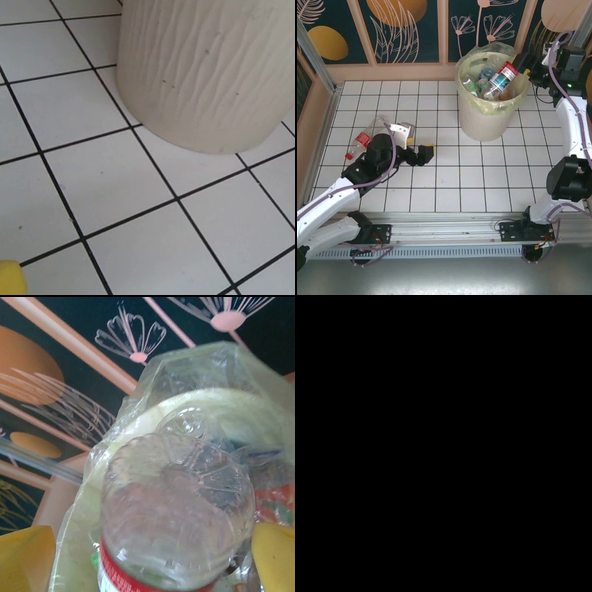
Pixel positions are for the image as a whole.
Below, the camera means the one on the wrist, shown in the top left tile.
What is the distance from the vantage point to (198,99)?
0.36 meters

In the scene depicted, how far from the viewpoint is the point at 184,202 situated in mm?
380

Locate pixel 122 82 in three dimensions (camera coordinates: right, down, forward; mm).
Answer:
(-27, -74, 435)

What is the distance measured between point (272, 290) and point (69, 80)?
0.32m

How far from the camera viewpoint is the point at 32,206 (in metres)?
0.35

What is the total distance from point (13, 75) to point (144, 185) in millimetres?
194

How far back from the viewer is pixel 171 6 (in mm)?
300

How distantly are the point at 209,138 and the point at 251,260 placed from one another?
0.13 meters

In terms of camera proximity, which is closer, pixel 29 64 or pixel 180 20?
pixel 180 20

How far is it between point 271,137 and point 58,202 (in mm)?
268

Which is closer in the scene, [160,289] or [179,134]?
[160,289]

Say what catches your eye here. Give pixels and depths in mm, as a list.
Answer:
- bin [226, 55]: 309 mm

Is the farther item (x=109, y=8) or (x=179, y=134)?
(x=109, y=8)

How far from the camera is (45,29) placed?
1.639 feet

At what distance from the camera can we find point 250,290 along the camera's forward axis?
1.094ft

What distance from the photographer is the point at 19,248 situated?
1.063ft

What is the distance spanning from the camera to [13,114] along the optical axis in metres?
0.41

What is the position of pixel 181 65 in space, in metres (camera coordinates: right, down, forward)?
(0.031, -0.074, 0.337)
